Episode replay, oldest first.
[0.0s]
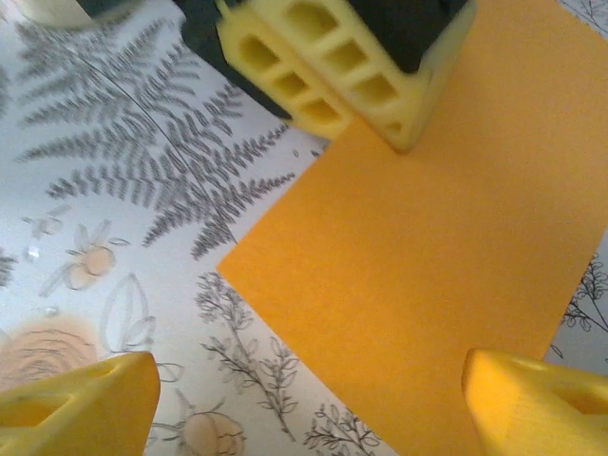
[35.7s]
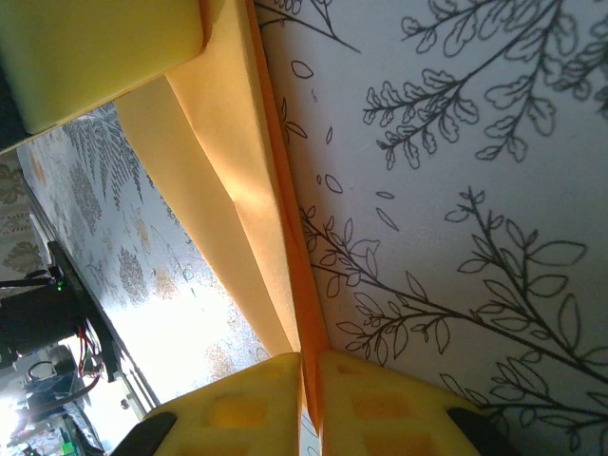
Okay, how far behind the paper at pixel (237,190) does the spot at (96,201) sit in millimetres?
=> 143 millimeters
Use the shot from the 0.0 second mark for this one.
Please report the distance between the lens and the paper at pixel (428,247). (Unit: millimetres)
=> 110 millimeters
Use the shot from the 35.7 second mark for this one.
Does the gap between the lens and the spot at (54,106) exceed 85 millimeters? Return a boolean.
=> False
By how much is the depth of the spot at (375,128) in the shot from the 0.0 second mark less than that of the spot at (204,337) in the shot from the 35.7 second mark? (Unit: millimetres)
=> 52 millimeters
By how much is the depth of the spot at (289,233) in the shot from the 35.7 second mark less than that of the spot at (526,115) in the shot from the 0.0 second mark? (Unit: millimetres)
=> 55 millimeters
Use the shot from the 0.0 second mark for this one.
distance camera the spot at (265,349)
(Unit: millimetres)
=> 121 millimeters
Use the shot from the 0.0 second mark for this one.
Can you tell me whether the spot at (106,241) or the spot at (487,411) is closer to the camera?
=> The spot at (487,411)
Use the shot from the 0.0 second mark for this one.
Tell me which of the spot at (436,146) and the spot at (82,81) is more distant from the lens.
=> The spot at (82,81)
